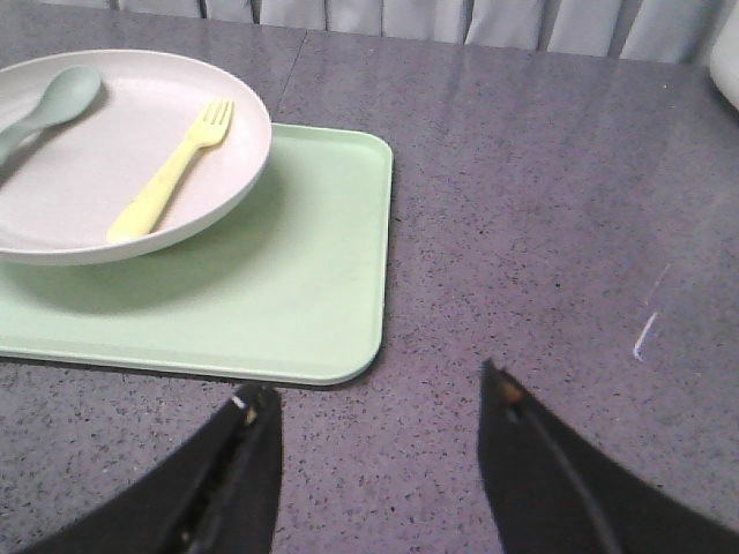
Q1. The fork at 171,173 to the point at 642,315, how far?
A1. approx 34.6 centimetres

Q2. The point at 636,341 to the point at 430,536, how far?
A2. approx 18.8 centimetres

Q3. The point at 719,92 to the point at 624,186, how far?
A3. approx 25.8 centimetres

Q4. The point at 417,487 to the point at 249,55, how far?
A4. approx 50.9 centimetres

